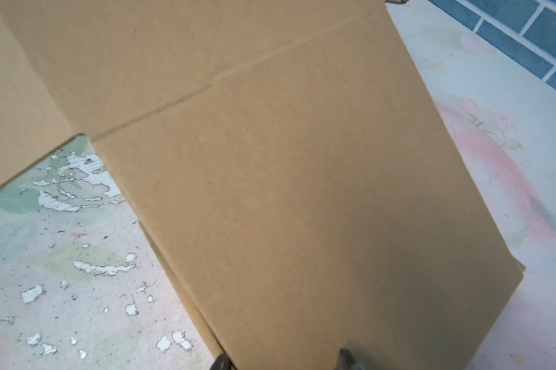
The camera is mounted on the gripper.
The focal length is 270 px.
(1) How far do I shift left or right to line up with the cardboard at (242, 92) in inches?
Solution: Left 0.5 inches
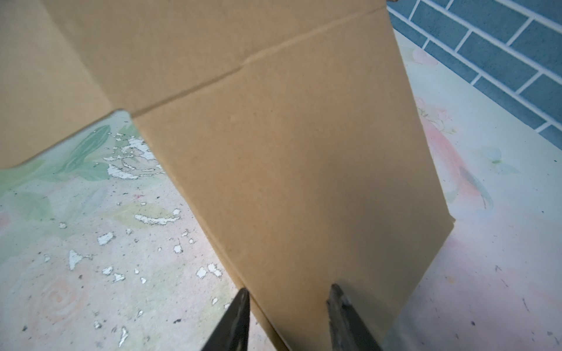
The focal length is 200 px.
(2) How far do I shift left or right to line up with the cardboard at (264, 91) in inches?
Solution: Left 0.4 inches
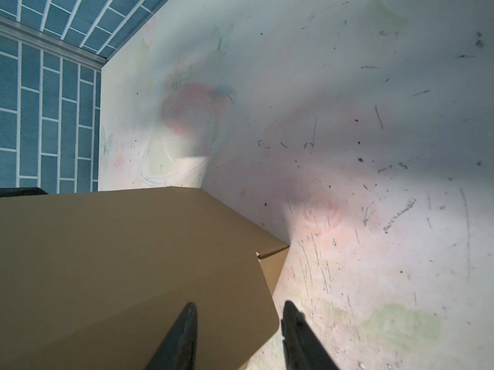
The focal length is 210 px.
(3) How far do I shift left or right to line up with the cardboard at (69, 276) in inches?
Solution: Left 3.4 inches
